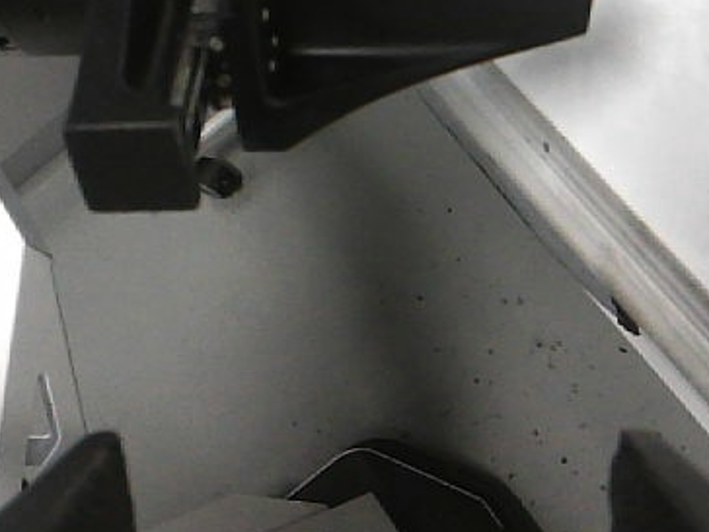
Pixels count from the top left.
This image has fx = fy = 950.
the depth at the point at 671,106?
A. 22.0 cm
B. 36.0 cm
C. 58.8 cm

A. 22.0 cm

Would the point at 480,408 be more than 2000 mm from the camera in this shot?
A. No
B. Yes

A. No

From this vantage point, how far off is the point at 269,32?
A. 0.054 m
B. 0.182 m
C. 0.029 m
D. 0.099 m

B. 0.182 m

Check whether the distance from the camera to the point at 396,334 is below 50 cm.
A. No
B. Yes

A. No

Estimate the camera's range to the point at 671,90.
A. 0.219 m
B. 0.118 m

A. 0.219 m

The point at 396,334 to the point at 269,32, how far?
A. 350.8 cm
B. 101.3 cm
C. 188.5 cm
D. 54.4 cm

B. 101.3 cm

